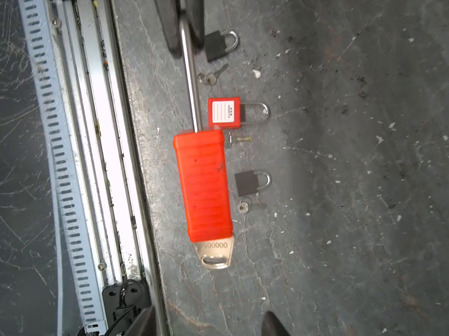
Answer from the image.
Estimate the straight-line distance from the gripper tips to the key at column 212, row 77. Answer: 317 millimeters.
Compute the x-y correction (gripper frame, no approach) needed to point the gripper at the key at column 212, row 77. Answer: Right 10 millimeters and up 77 millimeters.
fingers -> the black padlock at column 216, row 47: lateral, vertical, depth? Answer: Right 16 millimeters, up 113 millimeters and forward 311 millimeters.
